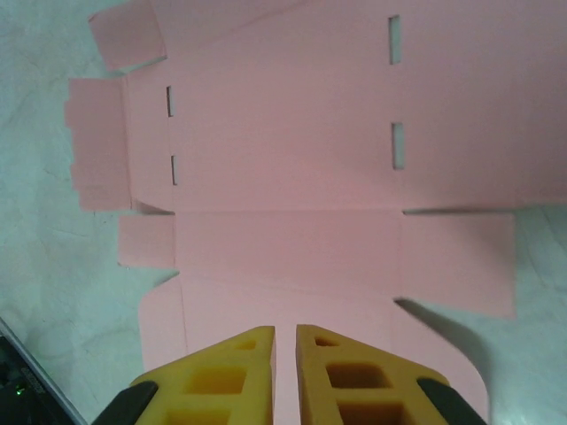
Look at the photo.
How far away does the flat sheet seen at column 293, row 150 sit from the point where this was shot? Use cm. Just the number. 18.1
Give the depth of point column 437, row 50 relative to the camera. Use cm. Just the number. 14.1
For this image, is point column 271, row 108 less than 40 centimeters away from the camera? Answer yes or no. yes
